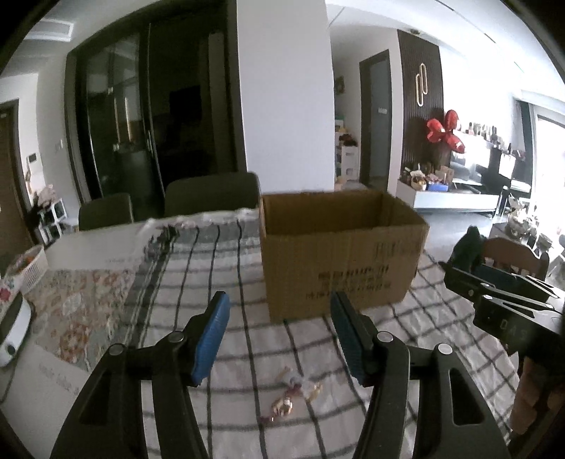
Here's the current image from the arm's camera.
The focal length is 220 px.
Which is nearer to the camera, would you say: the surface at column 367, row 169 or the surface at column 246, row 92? The surface at column 246, row 92.
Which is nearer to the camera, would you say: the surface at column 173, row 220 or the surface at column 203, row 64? The surface at column 173, row 220.
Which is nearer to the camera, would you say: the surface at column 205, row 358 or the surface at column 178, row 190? The surface at column 205, row 358.
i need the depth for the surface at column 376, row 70 Around 218 cm.
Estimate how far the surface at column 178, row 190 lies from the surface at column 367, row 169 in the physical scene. Around 325 cm.
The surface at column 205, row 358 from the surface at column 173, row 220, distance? Around 69 cm.
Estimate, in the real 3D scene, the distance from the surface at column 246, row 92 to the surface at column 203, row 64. Around 50 cm.
